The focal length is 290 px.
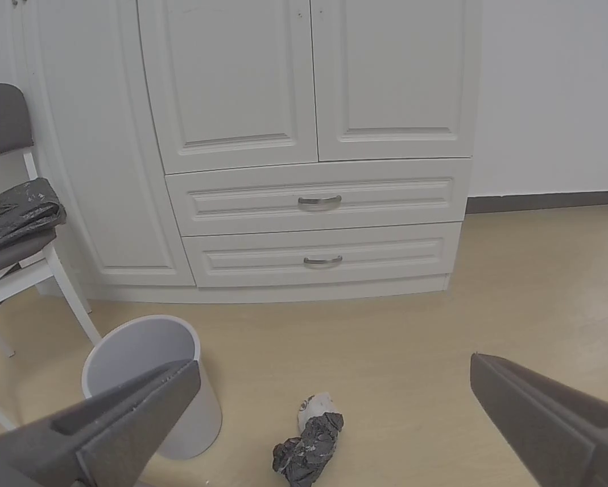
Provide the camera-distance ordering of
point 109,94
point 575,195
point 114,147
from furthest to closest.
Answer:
point 575,195 > point 114,147 > point 109,94

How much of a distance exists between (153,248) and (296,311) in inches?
18.69

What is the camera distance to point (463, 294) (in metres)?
0.87

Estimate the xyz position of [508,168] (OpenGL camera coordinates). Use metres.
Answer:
(0.989, 0.347, -1.197)

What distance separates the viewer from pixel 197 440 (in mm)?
508

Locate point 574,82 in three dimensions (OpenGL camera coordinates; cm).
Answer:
(128.8, 74.6, -93.1)

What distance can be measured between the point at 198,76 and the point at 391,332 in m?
0.82

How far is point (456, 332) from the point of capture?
0.75 metres

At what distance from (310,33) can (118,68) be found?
471mm

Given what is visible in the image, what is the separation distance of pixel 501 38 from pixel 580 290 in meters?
1.05

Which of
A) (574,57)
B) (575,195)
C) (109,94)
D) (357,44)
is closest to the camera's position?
(357,44)

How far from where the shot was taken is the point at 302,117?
24.98 inches

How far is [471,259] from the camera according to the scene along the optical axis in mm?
1027

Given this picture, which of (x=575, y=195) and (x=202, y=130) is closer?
(x=202, y=130)

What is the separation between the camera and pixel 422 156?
66.6 cm

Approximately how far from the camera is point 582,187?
47.71 inches

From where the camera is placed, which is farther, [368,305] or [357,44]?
[368,305]

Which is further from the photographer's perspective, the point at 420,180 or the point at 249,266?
the point at 249,266

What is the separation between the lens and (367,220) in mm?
763

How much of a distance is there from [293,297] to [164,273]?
0.41 meters

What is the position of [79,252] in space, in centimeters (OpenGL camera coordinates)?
(-75.9, -4.5, -86.7)

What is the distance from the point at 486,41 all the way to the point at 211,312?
1.47 meters

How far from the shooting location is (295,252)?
2.708 ft
